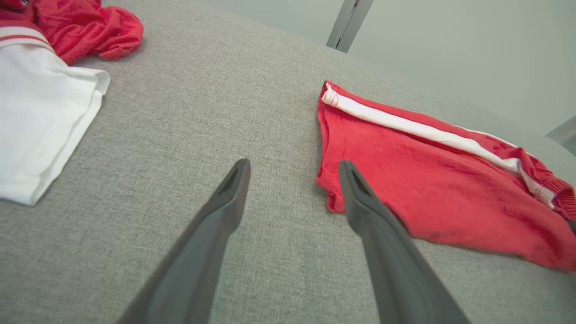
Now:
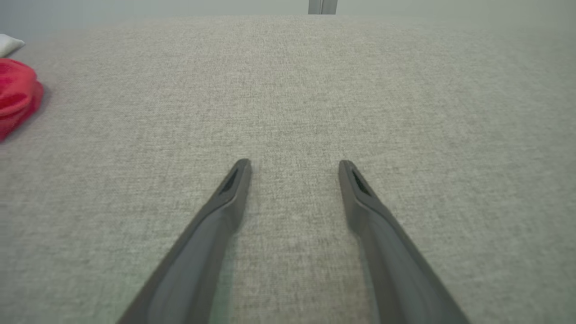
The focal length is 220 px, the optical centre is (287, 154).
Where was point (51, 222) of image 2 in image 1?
[152, 112]
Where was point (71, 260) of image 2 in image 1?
[162, 131]
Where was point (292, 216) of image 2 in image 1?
[269, 148]
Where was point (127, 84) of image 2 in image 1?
[195, 54]
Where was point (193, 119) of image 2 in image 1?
[232, 89]
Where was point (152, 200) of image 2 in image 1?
[205, 119]
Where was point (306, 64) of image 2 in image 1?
[305, 80]
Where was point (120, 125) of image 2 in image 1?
[190, 77]
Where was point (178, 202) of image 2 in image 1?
[217, 125]
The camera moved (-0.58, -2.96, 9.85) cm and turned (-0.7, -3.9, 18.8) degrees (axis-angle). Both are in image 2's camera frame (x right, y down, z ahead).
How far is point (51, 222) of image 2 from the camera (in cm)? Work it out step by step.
In image 1: (152, 112)
Lens distortion: too large to triangulate
Depth ≈ 8.7 cm
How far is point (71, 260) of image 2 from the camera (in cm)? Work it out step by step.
In image 1: (162, 131)
Lens distortion: too large to triangulate
Depth ≈ 7.8 cm
